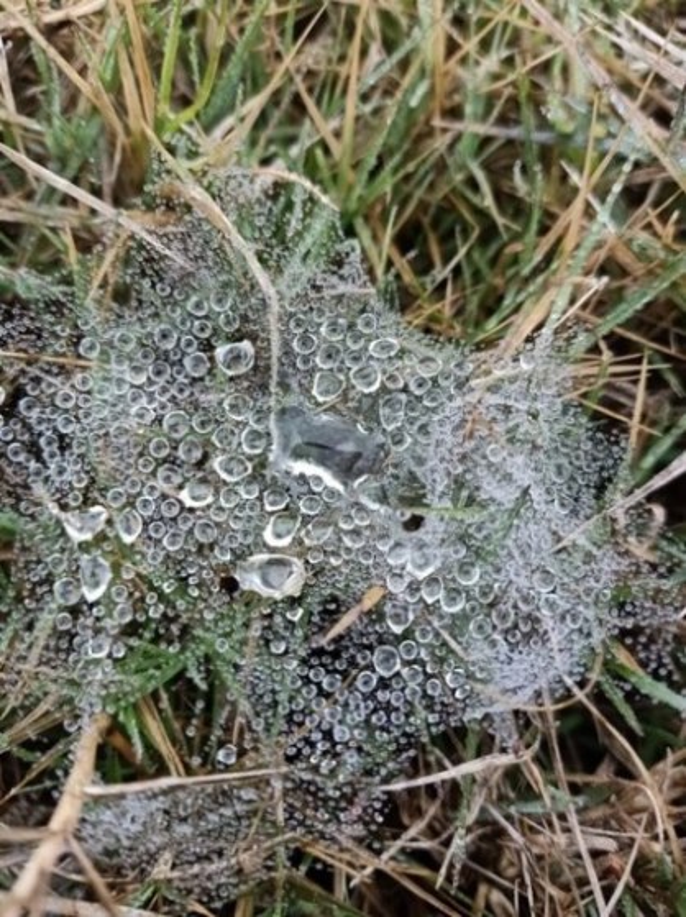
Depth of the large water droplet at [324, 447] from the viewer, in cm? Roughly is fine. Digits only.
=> 18
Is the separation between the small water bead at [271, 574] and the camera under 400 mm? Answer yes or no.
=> yes
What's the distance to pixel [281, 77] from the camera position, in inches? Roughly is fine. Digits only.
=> 8
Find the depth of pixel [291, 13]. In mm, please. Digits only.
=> 197
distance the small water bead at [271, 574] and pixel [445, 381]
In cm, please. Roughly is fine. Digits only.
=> 3
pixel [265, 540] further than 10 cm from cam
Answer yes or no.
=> yes
